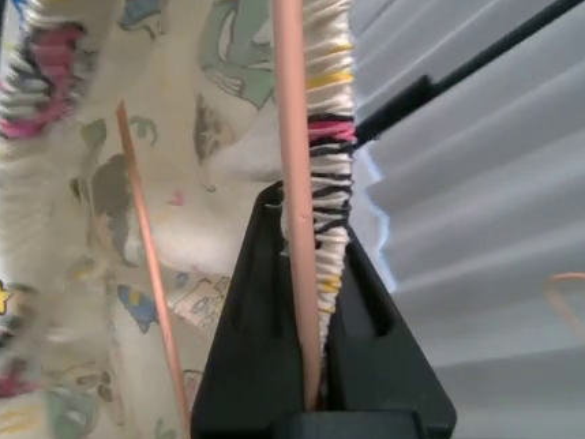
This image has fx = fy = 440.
### Along the viewing direction, how far away is pixel column 468, row 370? Report lengths in m. A rough figure will do. Format: JSON
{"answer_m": 1.3}

### Can you tell how far pixel column 457, row 213 is from the camera? Report lengths in m. A rough figure will do. Format: JSON
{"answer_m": 1.4}

### Checking: how far is pixel column 522, row 291 from my camera right now? Report lengths in m. A rough figure will do. Format: JSON
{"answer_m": 1.2}

### From pixel column 457, row 213, how far is pixel column 468, row 370? Report lengths in m. A rough figure will do. Format: JSON
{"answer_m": 0.5}

### Is pixel column 475, row 42 less than 0.7 meters away from where the picture was taken? Format: JSON
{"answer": false}

